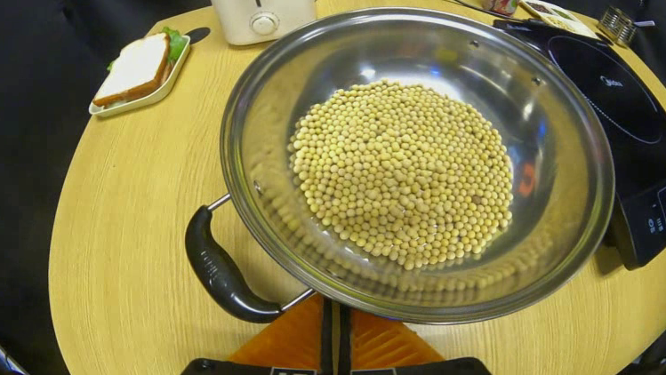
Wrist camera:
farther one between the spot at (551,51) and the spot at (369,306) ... The spot at (551,51).
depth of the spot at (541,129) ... 7.4 in.
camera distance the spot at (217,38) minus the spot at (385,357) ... 10.0 in.
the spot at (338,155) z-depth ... 8.4 in.
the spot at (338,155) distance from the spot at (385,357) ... 6.4 in.
